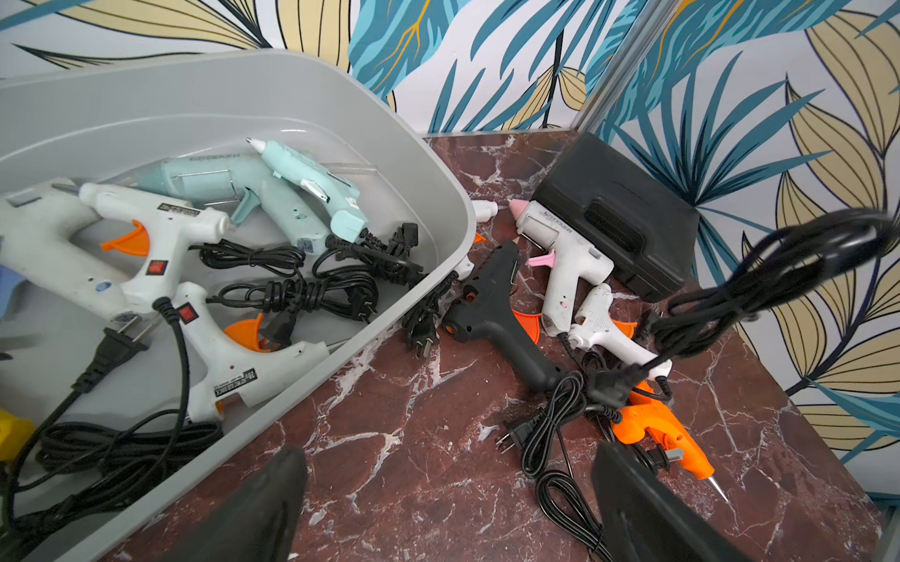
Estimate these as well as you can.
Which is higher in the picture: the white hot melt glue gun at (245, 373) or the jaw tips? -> The white hot melt glue gun at (245, 373).
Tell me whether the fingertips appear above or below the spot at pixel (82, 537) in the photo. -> Above.
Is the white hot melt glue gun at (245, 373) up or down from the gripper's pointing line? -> Down.
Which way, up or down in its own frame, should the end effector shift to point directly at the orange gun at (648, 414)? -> Down.
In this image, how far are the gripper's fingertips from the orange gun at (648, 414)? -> Approx. 31.3 cm.
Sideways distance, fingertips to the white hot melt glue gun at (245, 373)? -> Left 16.3 cm.
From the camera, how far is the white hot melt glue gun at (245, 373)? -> Approx. 25.1 cm.
